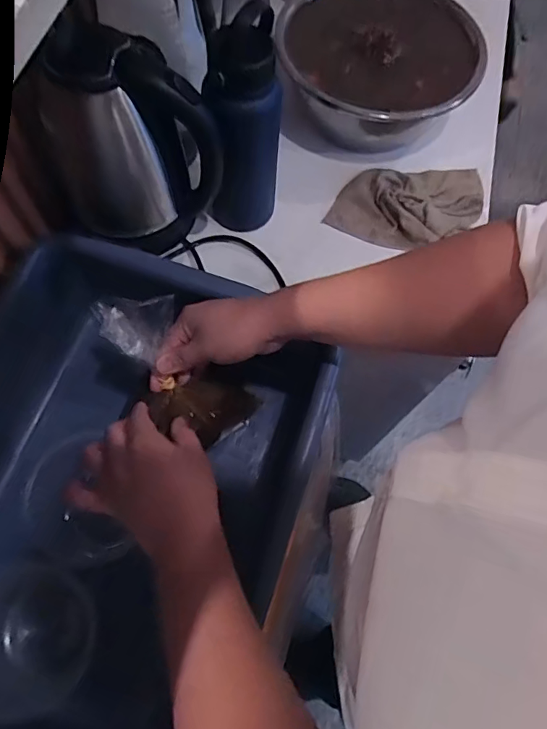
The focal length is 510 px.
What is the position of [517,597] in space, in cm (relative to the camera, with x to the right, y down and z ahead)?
(8.4, 8.0, 17.3)

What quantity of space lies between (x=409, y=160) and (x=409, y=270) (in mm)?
424

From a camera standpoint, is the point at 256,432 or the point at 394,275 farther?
the point at 256,432

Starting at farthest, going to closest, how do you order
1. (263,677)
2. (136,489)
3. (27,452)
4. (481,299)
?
(27,452) → (136,489) → (481,299) → (263,677)

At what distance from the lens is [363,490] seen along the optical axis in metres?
1.308

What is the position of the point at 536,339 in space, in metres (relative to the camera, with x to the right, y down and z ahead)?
(0.125, -0.012, 0.240)

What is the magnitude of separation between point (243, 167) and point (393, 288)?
0.304m

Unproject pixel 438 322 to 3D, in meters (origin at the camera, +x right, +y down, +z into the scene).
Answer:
(0.131, -0.033, 0.401)

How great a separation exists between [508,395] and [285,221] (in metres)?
0.520

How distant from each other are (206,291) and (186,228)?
139mm

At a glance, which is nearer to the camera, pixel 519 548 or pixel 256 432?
pixel 519 548

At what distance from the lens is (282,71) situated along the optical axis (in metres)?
0.671

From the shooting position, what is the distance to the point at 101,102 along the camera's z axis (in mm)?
503

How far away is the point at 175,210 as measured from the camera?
63.2 centimetres

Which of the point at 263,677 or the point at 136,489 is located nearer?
the point at 263,677

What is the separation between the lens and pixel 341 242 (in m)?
0.694

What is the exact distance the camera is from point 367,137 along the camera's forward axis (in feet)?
2.341

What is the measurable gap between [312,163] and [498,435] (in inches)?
25.16

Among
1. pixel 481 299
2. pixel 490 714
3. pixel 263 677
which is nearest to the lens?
pixel 490 714

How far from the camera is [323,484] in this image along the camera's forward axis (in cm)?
67.3

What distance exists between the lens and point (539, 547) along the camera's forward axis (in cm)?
17.1

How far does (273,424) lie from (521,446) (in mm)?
463

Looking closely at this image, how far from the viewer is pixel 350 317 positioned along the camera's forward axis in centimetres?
43.5
